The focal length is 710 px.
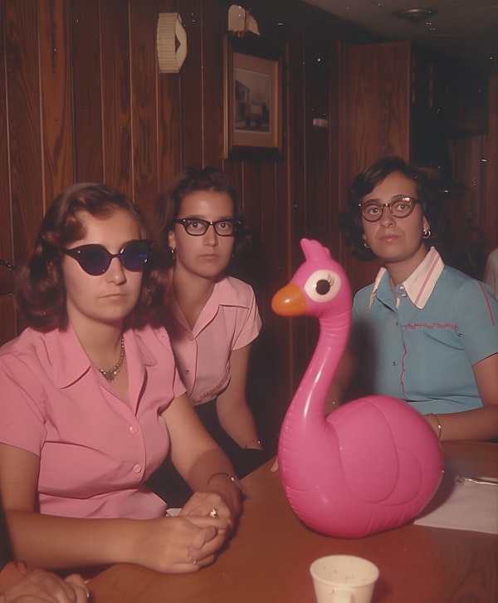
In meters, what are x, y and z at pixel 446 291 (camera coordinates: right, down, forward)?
(0.41, -0.02, 1.47)

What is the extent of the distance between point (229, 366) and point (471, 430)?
78 cm

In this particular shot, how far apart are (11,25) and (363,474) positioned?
109 centimetres

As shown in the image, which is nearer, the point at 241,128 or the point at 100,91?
the point at 100,91

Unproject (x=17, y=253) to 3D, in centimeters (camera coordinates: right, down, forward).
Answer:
(-46, -9, 140)

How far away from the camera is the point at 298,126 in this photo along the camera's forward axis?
2.66 m

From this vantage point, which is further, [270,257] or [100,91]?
[270,257]

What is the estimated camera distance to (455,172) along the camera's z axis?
4016mm

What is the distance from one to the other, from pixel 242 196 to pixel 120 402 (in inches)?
55.2

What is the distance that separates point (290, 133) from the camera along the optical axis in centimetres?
261

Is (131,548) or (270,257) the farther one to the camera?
(270,257)

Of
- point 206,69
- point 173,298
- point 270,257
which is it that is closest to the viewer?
point 173,298

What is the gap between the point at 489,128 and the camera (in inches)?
145

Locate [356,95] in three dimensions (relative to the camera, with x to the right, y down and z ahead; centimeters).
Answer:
(46, -88, 303)

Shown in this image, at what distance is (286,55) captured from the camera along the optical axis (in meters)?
2.54

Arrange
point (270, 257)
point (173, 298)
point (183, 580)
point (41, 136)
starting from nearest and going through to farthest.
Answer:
point (183, 580), point (41, 136), point (173, 298), point (270, 257)

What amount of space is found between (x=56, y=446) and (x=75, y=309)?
0.20 m

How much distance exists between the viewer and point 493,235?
367cm

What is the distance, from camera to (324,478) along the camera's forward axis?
0.75 meters

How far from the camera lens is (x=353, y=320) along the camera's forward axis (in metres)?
1.65

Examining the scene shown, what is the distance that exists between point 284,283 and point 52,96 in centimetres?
131

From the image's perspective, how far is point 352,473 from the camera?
2.48 ft

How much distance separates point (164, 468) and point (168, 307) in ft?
1.23
